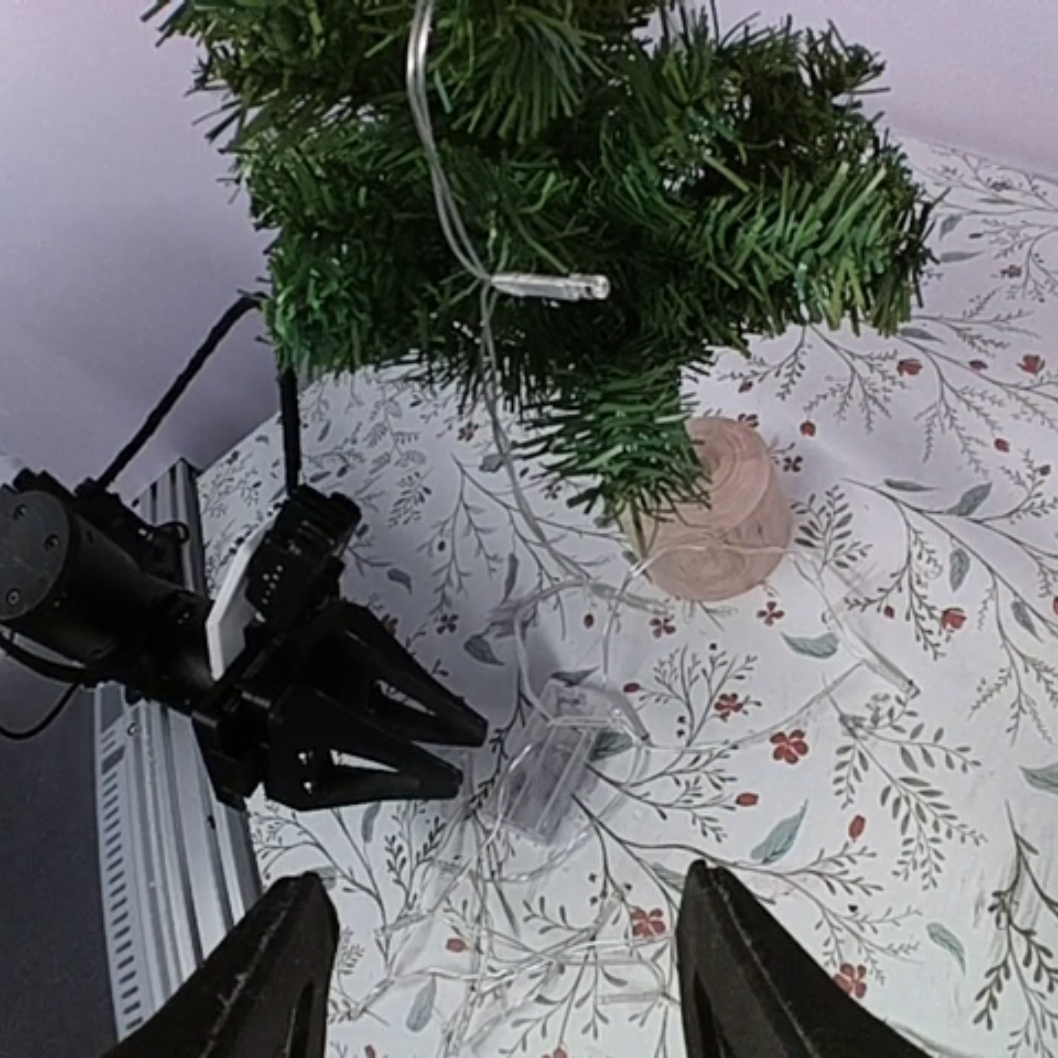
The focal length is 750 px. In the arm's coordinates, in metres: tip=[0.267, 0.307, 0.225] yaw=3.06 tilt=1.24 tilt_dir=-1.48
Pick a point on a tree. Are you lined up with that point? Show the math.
Tree: at (699, 166)
Where the gripper would land, going straight down: (760, 1007)
Error right in the picture ≈ 0.067 m, ignoring height (the point only appears left of the landing spot because of the viewpoint)
Error up in the picture ≈ 0.158 m
Picture right, in the arm's axes = (cos(yaw), sin(yaw)) = (cos(3.06), sin(3.06)) = (-0.997, 0.082)
Picture up, in the arm's axes = (-sin(yaw), cos(yaw)) = (-0.082, -0.997)
Move = error right × picture right + error up × picture up = 0.067 × (-0.997, 0.082) + 0.158 × (-0.082, -0.997) = (-0.080, -0.152) m
New position = tip + move = (0.267, 0.307) + (-0.080, -0.152) = (0.187, 0.155) m
Length of the move = √((-0.080)² + (-0.152)²) = 0.172 m
Lined up (within 0.02 m)? 0.172 ≥ 0.02, so no
